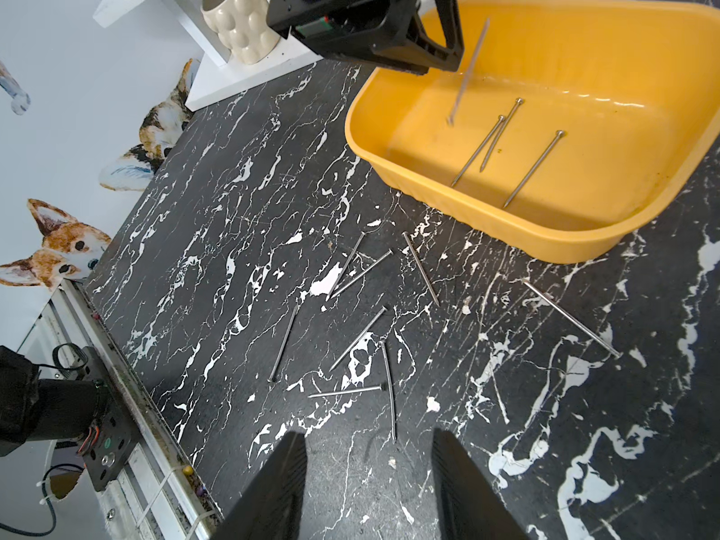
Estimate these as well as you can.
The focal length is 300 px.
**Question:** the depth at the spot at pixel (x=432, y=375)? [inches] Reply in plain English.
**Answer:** Relative to the camera, the spot at pixel (x=432, y=375) sits at a depth of 9 inches.

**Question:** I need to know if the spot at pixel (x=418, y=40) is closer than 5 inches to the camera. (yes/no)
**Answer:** no

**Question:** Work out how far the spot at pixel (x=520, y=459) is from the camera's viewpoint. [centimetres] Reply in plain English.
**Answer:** Along the camera's viewing axis, the spot at pixel (x=520, y=459) is 20 centimetres out.

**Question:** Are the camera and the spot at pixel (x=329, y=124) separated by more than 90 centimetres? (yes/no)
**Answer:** no

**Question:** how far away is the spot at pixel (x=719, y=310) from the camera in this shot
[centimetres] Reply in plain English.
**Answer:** Along the camera's viewing axis, the spot at pixel (x=719, y=310) is 18 centimetres out.

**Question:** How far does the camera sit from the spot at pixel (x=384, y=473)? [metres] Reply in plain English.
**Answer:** The spot at pixel (x=384, y=473) sits 0.23 metres from the camera.

